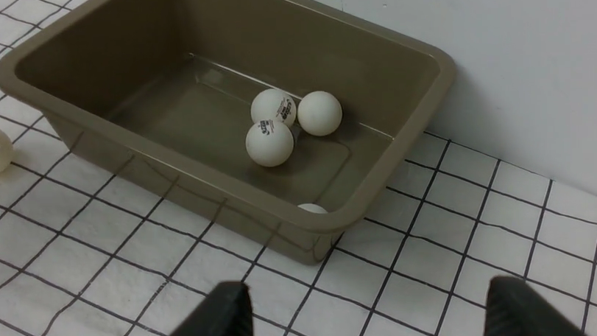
Input: Using depth, how far is the point at (11, 8) from the point at (278, 303)?
[1] 69.4 centimetres
[2] 108.1 centimetres
[3] 44.5 centimetres
Output: [3]
Input: Under 80 centimetres from the camera, the point at (114, 87)?
[1] Yes
[2] No
Output: [1]
Input: the point at (177, 332) further from lens than the point at (278, 303)
[1] No
[2] Yes
Output: [1]
Input: What's the range from the camera to the point at (436, 227)?
[1] 53.2 centimetres
[2] 202.1 centimetres
[3] 103.7 centimetres
[4] 27.3 centimetres
Output: [1]
Input: If you stretched a string from the point at (408, 291) straight to the point at (422, 161), how long would it be?
[1] 46.6 centimetres
[2] 13.8 centimetres
[3] 25.4 centimetres
[4] 7.5 centimetres
Output: [2]
Input: What's the range from the camera to the point at (11, 8)?
[1] 38.0 centimetres
[2] 20.4 centimetres
[3] 70.9 centimetres
[4] 10.9 centimetres
Output: [3]
Input: From this vantage point, how far off is the point at (408, 291)?
[1] 48.9 centimetres
[2] 23.4 centimetres
Output: [1]
Input: How long would a straight line from the point at (177, 332) to the point at (114, 87) be?
[1] 53.7 centimetres
[2] 32.7 centimetres
[3] 88.0 centimetres
Output: [1]
